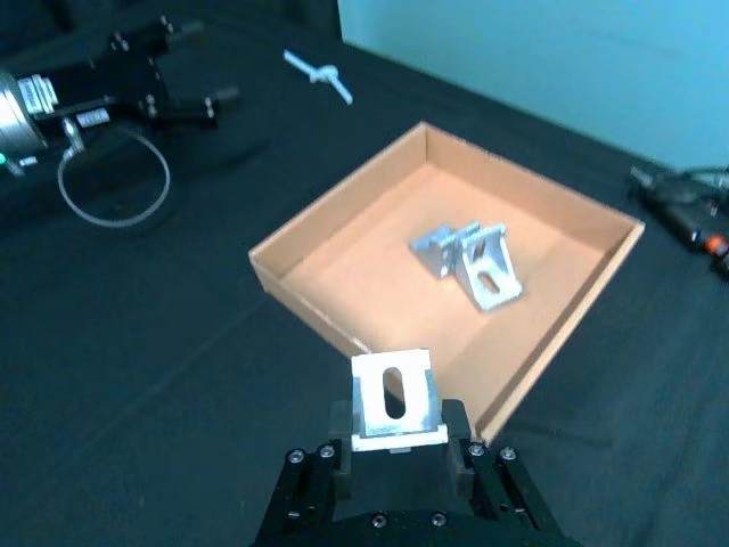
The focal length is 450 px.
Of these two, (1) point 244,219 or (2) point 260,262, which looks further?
(1) point 244,219

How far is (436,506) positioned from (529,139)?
0.348 meters

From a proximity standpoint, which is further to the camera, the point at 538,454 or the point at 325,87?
the point at 325,87

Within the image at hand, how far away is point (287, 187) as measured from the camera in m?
0.424

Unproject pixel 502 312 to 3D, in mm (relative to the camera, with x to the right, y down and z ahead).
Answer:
(101, 28, 324)

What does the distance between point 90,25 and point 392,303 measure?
0.683 meters

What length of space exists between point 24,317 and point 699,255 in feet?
1.746

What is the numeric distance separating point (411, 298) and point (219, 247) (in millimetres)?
171

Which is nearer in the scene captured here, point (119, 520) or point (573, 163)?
point (119, 520)

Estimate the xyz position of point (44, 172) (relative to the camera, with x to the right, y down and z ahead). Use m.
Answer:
(-0.331, -0.106, 0.461)

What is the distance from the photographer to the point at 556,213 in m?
0.361

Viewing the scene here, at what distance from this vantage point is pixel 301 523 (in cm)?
11.4

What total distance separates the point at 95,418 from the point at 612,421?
33.3 cm

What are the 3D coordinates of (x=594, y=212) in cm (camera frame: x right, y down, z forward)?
(17.4, -4.7, 33.7)

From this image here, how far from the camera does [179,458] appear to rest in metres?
0.277

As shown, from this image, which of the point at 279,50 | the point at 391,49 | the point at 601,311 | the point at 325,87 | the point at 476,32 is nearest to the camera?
the point at 601,311

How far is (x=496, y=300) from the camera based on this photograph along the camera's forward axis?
0.325m

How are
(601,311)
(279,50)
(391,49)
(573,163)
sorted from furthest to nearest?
(391,49)
(279,50)
(573,163)
(601,311)

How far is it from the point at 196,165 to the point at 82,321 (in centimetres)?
18.8

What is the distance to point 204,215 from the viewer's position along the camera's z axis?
1.338 feet

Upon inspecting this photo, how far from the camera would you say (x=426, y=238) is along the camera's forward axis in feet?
1.177

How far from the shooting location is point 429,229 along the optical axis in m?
0.376

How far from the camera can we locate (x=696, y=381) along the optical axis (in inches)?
11.29
